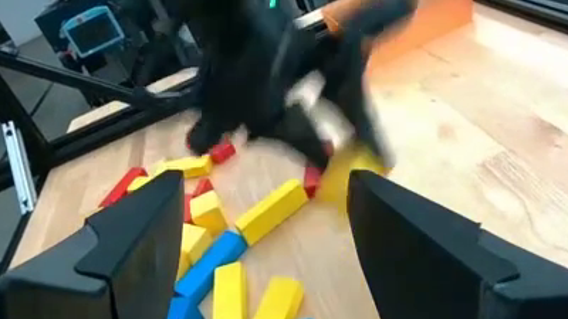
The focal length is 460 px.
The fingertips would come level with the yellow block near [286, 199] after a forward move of 290 mm.
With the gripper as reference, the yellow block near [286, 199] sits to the right.
